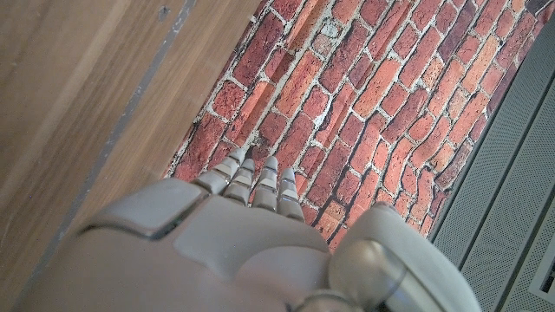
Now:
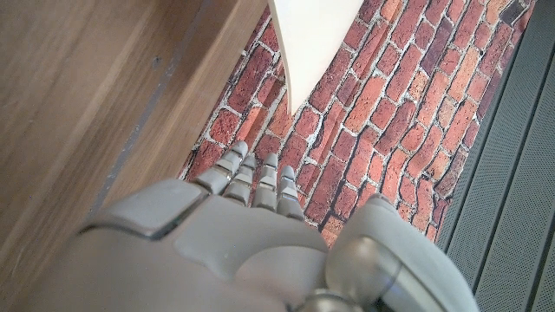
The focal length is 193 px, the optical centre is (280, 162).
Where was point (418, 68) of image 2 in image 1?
[435, 54]
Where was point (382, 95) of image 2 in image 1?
[395, 80]
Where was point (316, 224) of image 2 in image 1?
[317, 208]
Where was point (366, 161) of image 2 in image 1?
[372, 148]
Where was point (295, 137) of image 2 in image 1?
[302, 117]
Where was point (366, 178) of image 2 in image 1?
[370, 166]
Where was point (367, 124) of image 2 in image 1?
[376, 109]
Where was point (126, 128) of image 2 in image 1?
[126, 89]
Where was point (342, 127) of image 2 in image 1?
[351, 111]
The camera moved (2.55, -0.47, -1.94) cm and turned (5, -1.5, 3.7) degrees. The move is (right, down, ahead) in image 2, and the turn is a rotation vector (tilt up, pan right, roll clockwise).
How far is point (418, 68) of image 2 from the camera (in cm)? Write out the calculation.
In image 1: (435, 54)
Lens distortion: small, but non-square pixels can throw off triangulation
Depth ~ 63.2 cm
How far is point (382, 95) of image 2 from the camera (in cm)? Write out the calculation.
In image 1: (395, 80)
Lens distortion: small, but non-square pixels can throw off triangulation
Depth ~ 61.6 cm
